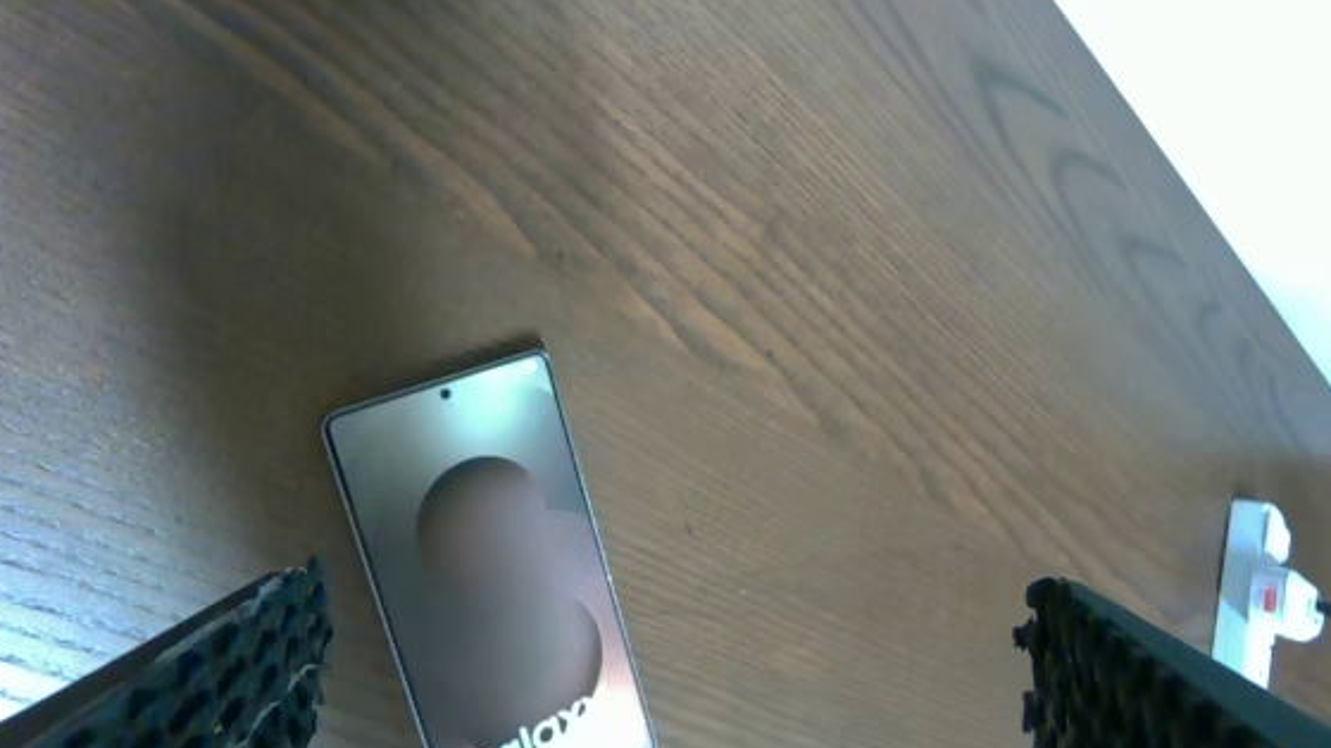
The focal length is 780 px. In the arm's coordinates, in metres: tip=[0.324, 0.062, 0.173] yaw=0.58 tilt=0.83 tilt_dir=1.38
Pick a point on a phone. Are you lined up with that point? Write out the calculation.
Phone: pixel (453, 456)
Going straight down, the gripper lands at: (339, 502)
Gap right in the picture ≈ 0.035 m
Gap up in the picture ≈ 0.014 m
Picture right, in the arm's axes = (cos(yaw), sin(yaw)) = (cos(0.58), sin(0.58)) = (0.836, 0.548)
Picture up, in the arm's axes = (-sin(yaw), cos(yaw)) = (-0.548, 0.836)
Move = gap right · picture right + gap up · picture up = 0.035 · (0.836, 0.548) + 0.014 · (-0.548, 0.836) = (0.022, 0.031) m
New position = tip + move = (0.324, 0.062) + (0.022, 0.031) = (0.346, 0.093) m
Distance to move = √(0.022² + 0.031²) = 0.038 m
Lined up (within 0.02 m)? 0.038 ≥ 0.02, so no
